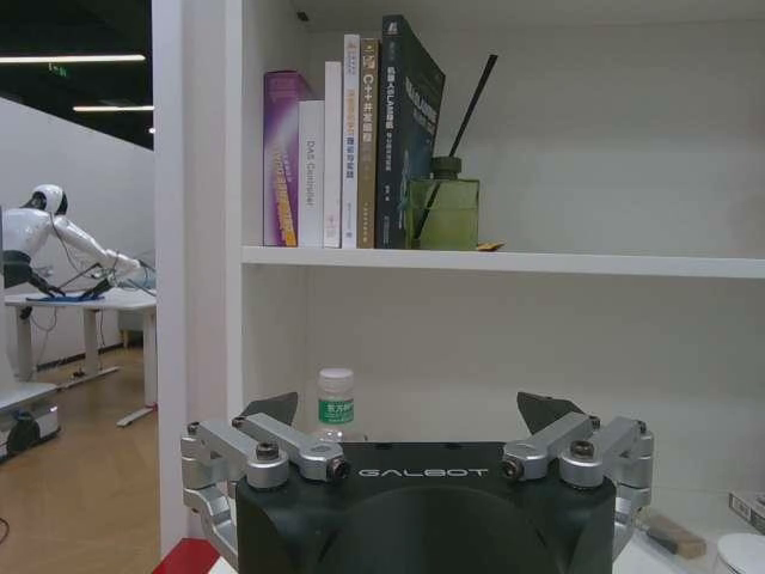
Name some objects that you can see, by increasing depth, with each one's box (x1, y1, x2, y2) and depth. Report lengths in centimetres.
white book: [342, 35, 361, 249]; 51.9 cm
brown book: [357, 38, 379, 249]; 52.4 cm
white book: [323, 62, 343, 248]; 52.7 cm
white bottle green label: [318, 399, 354, 425]; 53.2 cm
white book: [298, 100, 325, 248]; 53.9 cm
purple box: [263, 71, 311, 246]; 54.1 cm
dark hardcover book: [375, 16, 445, 249]; 56.0 cm
green glass diffuser bottle: [405, 157, 479, 251]; 58.4 cm
white desk: [5, 288, 157, 427]; 304.4 cm

